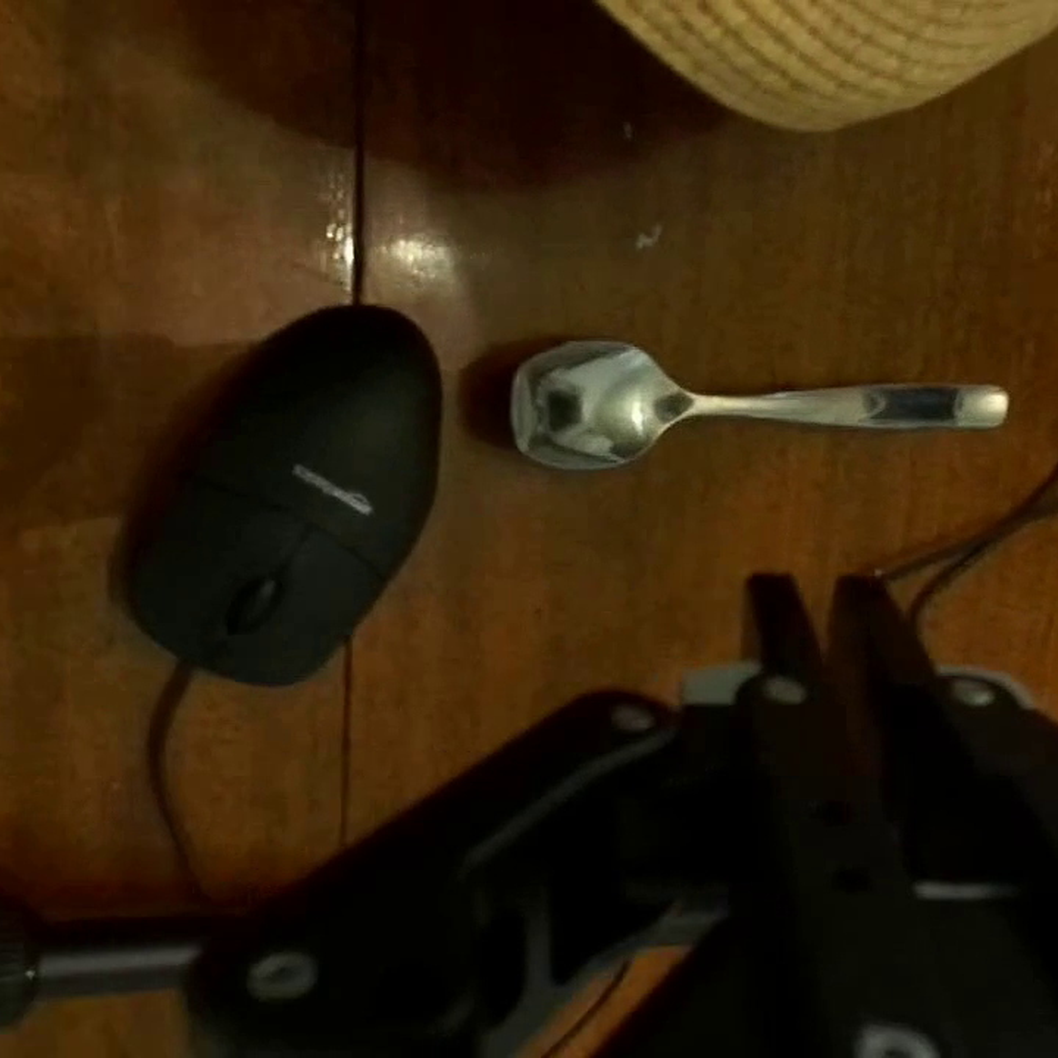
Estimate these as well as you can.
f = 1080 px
<question>How wide do my fingers need to spread to hold the black mouse seen at <281, 531>?</question>
<answer>Roughly 2.4 inches</answer>
<question>The black mouse seen at <281, 531>: how long?</question>
<answer>Roughly 4.2 inches</answer>
<question>What distance is the shiny metal spoon seen at <601, 401> from the camera at?</question>
<answer>Roughly 12.0 inches</answer>
